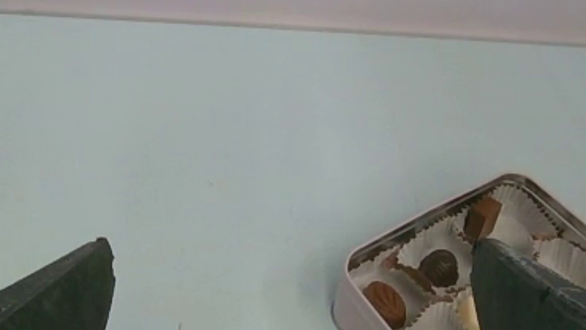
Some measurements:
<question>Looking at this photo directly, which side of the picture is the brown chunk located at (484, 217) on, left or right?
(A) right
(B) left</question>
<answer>A</answer>
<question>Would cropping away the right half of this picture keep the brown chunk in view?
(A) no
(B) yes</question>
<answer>A</answer>
